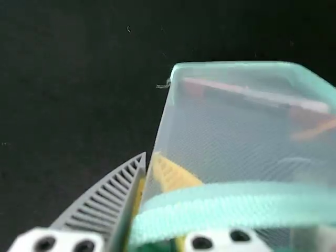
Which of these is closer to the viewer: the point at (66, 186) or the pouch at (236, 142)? The pouch at (236, 142)
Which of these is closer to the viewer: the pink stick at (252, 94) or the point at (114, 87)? The pink stick at (252, 94)
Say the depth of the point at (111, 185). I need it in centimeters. 9.2 centimeters
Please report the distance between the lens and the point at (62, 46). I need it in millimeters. 254 millimeters
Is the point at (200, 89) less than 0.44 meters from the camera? Yes
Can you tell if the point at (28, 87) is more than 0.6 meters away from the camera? No
